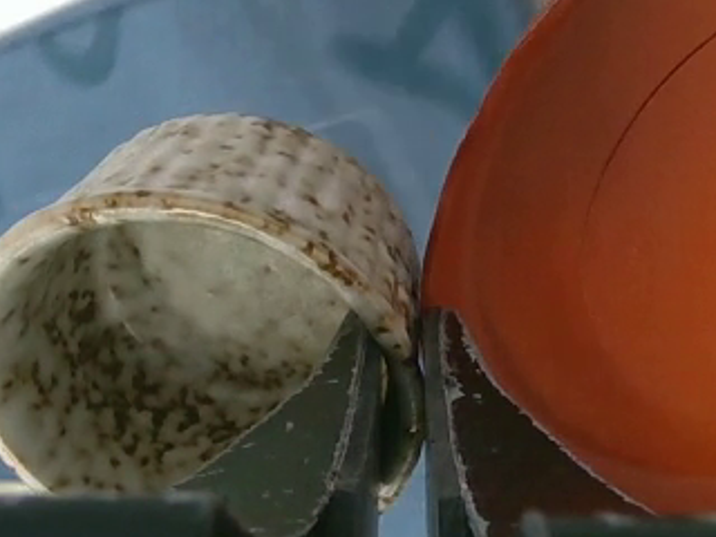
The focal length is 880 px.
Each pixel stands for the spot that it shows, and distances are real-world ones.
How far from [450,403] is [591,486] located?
0.025m

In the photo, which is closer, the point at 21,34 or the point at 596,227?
the point at 596,227

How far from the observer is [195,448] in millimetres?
166

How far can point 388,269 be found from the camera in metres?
0.133

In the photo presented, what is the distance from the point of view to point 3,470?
16.66 inches

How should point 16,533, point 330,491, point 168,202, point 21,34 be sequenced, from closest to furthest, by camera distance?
1. point 16,533
2. point 330,491
3. point 168,202
4. point 21,34

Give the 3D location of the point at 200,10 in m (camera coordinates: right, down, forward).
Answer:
(-0.042, -0.069, 0.234)

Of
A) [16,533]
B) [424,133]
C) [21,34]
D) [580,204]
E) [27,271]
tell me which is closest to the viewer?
[16,533]

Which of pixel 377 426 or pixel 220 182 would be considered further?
pixel 220 182

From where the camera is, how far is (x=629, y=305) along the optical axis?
0.176 m

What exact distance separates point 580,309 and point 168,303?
7.9cm

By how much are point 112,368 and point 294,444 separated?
8.2 centimetres

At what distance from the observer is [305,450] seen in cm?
8.8

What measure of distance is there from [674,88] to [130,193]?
100mm

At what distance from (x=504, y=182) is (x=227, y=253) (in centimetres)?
5.1

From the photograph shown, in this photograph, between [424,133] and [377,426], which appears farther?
[424,133]

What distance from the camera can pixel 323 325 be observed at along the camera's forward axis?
0.527ft

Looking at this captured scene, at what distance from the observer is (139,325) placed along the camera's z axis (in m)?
0.165

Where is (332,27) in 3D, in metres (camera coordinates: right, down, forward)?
(-0.006, -0.061, 0.220)

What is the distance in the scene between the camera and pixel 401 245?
0.145 metres

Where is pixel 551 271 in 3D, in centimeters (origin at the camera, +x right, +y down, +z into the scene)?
(3.8, 0.1, 16.8)

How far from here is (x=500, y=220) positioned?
158 mm

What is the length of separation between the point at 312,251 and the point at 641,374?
0.304ft
